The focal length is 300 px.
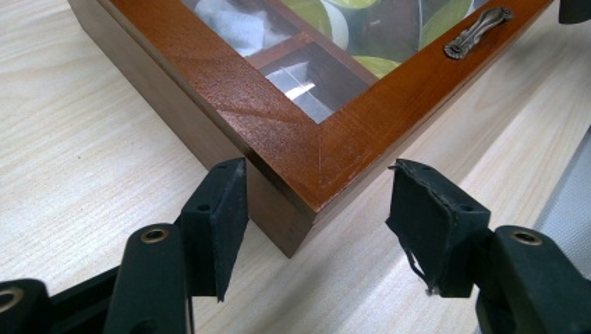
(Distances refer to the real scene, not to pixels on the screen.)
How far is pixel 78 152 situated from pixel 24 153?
0.023 meters

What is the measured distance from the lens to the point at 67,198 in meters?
0.137

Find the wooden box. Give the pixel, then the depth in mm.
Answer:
[279, 132], 97 mm

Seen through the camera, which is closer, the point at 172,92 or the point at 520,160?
the point at 172,92

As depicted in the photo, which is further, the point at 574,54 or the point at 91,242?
the point at 574,54

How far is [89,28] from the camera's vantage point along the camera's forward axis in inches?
6.81

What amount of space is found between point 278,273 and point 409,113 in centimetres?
8.7

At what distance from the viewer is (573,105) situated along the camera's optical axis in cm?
22.9

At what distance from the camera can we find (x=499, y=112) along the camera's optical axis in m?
0.212

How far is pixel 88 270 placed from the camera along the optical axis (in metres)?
0.124

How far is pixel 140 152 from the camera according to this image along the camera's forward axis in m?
0.154

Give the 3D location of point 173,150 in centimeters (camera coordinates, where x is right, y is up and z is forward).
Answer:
(-6.4, 0.8, 15.7)

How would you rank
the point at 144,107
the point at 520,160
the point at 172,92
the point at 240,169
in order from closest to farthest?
the point at 240,169
the point at 172,92
the point at 144,107
the point at 520,160

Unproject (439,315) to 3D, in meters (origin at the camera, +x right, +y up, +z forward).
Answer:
(0.066, -0.068, 0.137)

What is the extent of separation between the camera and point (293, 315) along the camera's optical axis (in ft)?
0.420

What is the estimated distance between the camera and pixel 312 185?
9.2 centimetres

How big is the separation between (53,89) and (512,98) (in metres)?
0.298

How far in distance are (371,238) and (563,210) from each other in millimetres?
125
